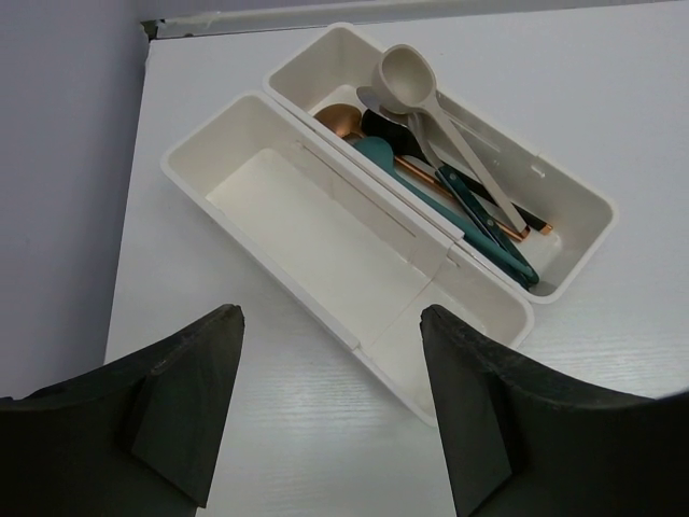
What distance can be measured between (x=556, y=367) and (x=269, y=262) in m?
0.22

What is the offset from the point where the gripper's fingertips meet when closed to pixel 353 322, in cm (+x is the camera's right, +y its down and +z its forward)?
(1.0, 2.7, 16.4)

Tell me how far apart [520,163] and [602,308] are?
0.13 metres

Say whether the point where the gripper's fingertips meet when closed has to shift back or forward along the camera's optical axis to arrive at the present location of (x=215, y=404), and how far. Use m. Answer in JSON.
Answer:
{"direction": "back", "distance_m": 0.031}

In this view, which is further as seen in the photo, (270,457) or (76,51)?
(76,51)

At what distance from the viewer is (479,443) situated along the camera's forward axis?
8.6cm

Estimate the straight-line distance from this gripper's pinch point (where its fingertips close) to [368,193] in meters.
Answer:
0.16

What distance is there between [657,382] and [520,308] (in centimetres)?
12.9

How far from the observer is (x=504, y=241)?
31.9cm

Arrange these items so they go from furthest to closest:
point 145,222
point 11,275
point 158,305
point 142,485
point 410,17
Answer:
point 410,17 → point 145,222 → point 158,305 → point 11,275 → point 142,485

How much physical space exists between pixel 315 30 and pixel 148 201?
24.5 cm

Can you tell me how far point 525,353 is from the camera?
30.5 centimetres

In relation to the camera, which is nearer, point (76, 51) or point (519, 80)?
point (76, 51)

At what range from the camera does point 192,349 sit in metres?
0.10

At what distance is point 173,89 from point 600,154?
15.74 inches

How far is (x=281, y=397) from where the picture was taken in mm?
299

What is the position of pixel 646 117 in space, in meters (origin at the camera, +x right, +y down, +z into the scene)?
(0.271, -0.133, 0.378)

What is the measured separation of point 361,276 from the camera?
327 mm

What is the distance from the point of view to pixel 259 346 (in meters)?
0.31

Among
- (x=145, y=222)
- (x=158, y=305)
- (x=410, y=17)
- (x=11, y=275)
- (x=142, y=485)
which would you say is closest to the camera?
(x=142, y=485)

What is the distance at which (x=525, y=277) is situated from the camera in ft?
1.03

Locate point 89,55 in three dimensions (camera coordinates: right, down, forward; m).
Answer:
(-0.231, -0.187, 0.374)

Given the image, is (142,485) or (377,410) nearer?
(142,485)

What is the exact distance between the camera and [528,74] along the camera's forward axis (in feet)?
1.32

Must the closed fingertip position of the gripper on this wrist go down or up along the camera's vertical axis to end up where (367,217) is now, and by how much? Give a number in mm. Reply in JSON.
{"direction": "up", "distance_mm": 53}

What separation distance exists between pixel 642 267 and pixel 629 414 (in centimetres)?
34.8

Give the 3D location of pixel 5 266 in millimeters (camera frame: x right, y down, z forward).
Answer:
(-219, 1, 267)
